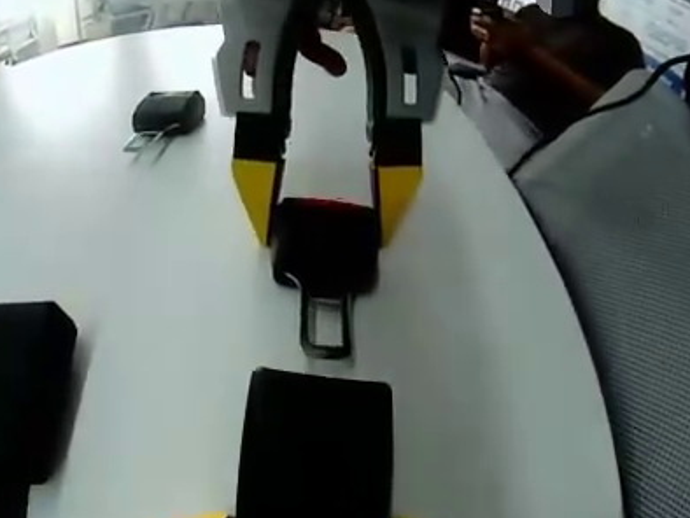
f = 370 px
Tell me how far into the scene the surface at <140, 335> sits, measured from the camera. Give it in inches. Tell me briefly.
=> 5.5 inches.
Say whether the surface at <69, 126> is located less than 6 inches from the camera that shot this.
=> No
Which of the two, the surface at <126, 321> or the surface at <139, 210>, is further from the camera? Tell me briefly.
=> The surface at <139, 210> is the more distant one.
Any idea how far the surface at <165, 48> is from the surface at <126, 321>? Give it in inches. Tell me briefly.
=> It comes to 18.5 inches.
